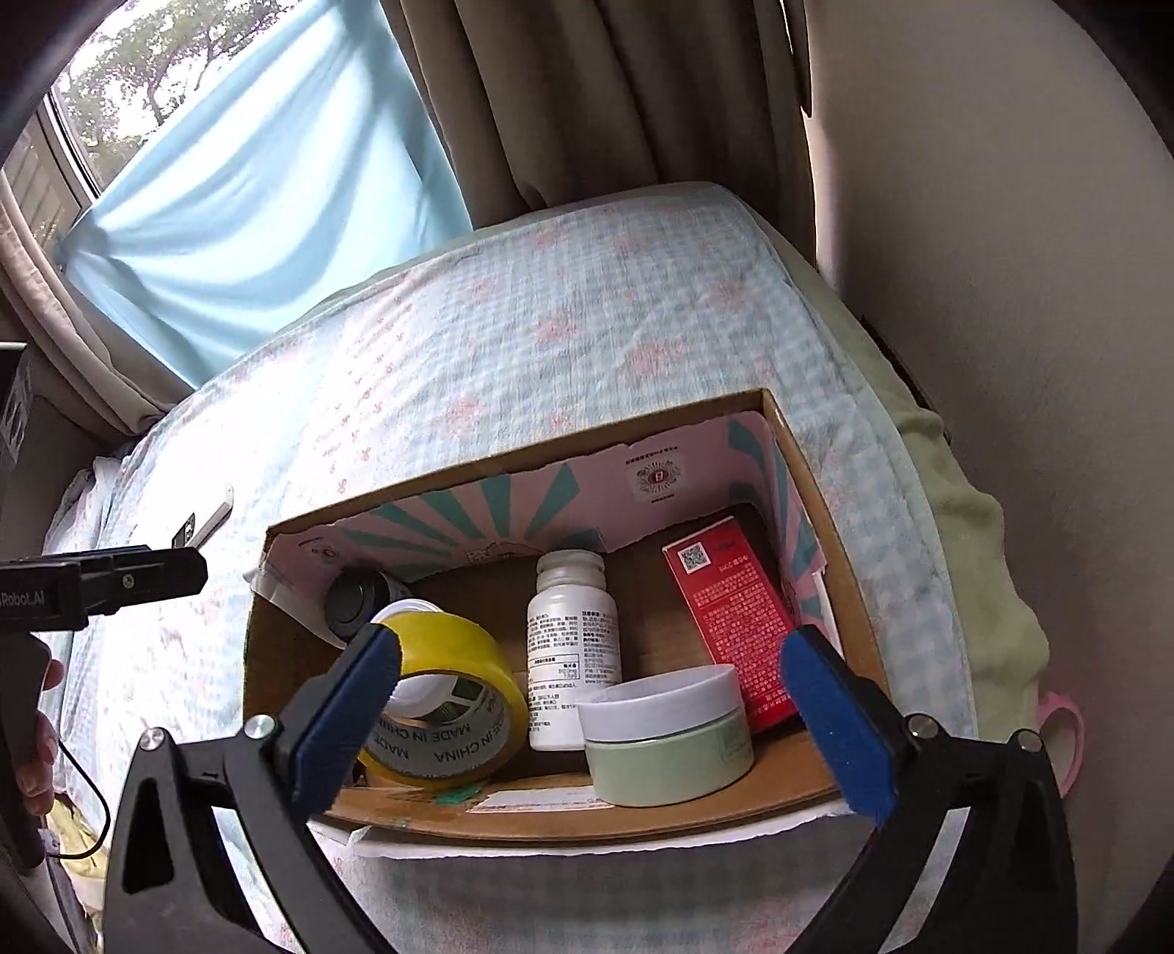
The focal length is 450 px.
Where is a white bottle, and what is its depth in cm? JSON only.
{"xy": [572, 624], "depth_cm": 21.9}
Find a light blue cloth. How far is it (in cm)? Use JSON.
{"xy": [303, 177], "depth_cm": 61.0}
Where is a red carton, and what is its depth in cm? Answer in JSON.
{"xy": [739, 614], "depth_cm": 19.9}
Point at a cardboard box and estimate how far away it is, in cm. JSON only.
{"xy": [789, 776], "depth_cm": 12.9}
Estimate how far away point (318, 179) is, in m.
0.626
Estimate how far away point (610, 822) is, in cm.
13.0
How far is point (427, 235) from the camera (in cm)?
80.9
